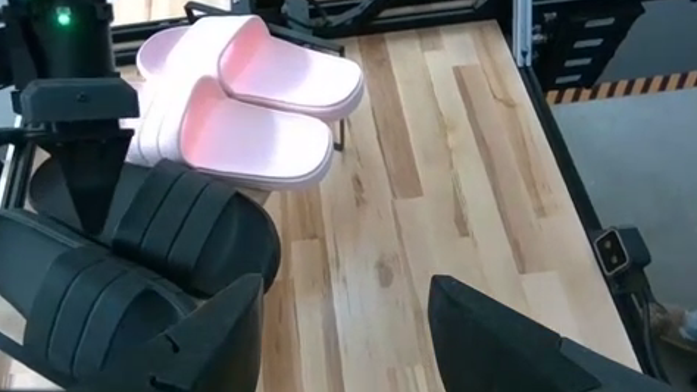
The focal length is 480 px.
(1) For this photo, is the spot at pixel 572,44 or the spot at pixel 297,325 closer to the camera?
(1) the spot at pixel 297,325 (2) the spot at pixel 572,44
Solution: 1
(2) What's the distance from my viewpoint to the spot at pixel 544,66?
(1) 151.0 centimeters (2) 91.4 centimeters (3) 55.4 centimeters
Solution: 2
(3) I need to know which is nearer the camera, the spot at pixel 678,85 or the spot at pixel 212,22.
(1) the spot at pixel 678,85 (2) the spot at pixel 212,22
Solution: 2
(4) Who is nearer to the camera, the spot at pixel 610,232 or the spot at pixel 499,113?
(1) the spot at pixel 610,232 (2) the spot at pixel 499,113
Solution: 1
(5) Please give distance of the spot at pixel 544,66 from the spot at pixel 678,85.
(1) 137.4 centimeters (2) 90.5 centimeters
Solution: 1
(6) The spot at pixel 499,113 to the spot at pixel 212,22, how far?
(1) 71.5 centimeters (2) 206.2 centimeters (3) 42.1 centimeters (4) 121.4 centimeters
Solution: 3
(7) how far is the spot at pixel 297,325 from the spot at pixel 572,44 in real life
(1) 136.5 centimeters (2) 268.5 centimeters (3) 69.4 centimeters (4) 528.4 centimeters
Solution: 3
